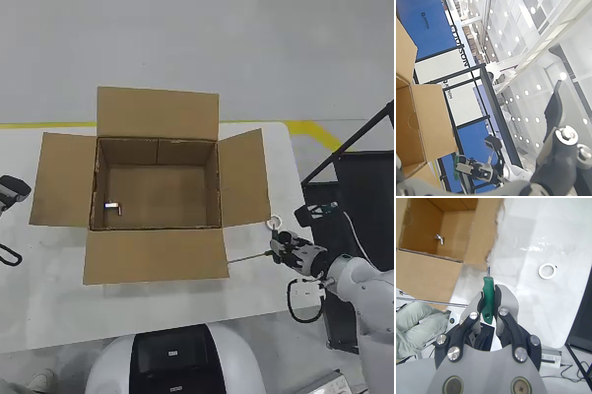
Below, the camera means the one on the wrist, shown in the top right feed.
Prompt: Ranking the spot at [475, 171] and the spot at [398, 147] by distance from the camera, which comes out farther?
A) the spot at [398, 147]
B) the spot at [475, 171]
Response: B)

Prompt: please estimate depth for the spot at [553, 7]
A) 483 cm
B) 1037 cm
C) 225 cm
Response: A)

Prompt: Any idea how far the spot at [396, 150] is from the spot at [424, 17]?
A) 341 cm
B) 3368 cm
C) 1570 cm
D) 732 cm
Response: A)

